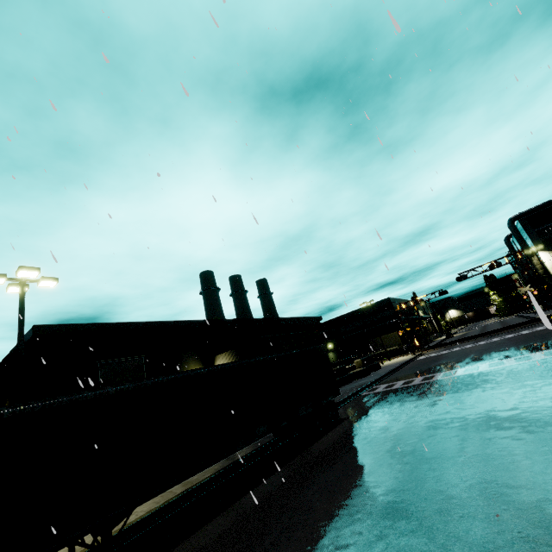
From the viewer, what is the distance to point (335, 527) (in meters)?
5.66

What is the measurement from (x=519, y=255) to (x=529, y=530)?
42384mm

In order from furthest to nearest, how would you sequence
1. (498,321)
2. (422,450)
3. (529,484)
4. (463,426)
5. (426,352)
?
(498,321)
(426,352)
(463,426)
(422,450)
(529,484)

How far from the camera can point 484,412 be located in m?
9.66

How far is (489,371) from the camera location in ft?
52.9

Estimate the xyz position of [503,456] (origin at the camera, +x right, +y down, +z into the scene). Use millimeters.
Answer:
(5314, 4225, 6453)

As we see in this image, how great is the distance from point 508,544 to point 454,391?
11.5 metres

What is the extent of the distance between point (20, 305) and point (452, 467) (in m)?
16.5

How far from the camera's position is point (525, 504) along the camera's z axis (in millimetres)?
4738

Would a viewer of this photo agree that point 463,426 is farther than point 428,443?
Yes

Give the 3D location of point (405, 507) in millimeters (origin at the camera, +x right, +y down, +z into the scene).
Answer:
(2644, 4716, 5621)

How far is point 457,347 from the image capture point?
121 feet

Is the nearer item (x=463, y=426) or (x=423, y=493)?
(x=423, y=493)

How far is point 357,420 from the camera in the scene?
45.2 ft

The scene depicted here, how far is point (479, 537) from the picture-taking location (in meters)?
4.32

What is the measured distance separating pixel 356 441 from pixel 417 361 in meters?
26.6

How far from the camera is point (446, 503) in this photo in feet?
17.7

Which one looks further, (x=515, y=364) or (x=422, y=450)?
(x=515, y=364)

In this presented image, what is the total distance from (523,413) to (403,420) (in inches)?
165

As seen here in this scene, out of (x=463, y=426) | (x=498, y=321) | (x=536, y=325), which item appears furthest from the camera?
(x=498, y=321)

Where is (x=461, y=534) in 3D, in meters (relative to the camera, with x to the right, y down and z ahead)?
(3.02, 4.20, 4.49)

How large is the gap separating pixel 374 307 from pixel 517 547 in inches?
2182

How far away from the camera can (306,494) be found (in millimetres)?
7465
